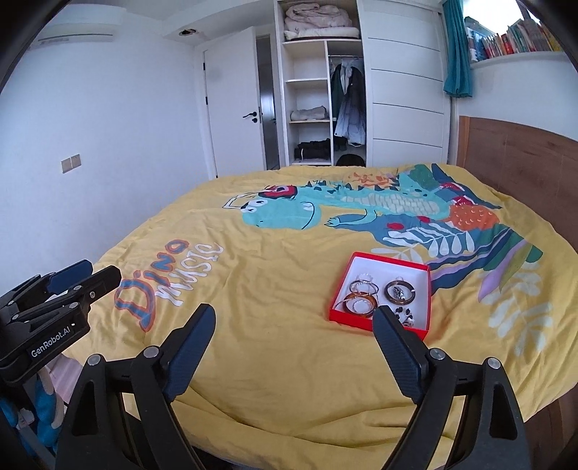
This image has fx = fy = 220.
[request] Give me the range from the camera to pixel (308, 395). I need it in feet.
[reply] 1.0 feet
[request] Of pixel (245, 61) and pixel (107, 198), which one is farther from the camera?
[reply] pixel (245, 61)
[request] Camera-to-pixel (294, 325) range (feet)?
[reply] 1.4 feet
